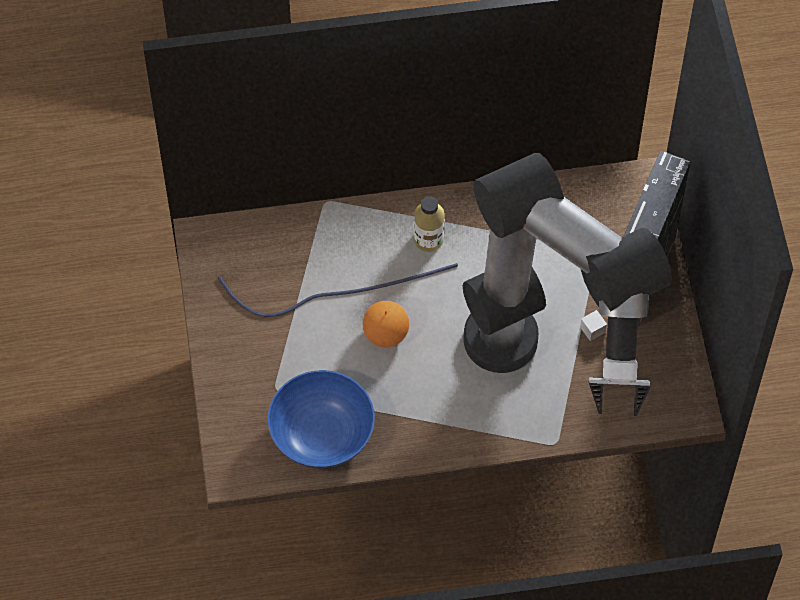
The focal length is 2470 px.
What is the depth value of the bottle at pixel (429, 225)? approximately 4.40 m
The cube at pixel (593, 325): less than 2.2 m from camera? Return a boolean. false
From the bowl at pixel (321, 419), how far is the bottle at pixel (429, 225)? approximately 0.40 m
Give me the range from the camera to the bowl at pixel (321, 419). approximately 4.31 m
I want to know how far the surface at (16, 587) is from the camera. approximately 5.15 m
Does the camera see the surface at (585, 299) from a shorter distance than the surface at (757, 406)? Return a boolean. true
